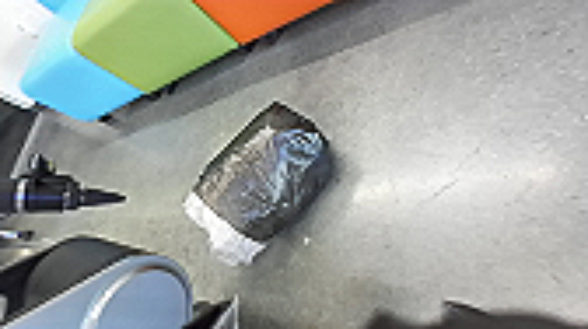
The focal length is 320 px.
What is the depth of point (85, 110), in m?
1.654
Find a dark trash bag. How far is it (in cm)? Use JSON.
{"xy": [267, 176], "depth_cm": 73.3}
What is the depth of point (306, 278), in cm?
79.0
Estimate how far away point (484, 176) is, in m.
0.667
